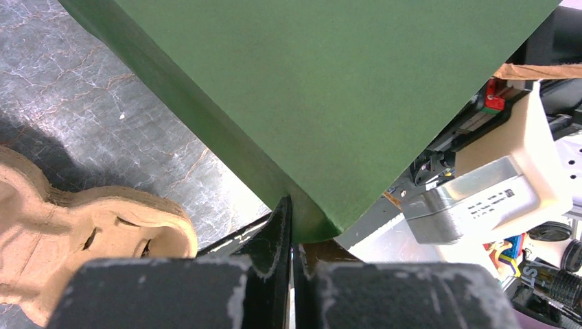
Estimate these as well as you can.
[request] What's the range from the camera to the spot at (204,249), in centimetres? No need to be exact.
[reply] 33 cm
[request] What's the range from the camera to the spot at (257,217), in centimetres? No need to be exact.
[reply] 36 cm
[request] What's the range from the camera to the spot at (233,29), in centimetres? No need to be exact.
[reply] 9 cm
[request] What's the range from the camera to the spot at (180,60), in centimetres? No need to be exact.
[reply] 9 cm
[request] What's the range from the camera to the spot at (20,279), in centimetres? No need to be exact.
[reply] 19 cm
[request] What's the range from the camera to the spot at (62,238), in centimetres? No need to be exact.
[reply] 20 cm
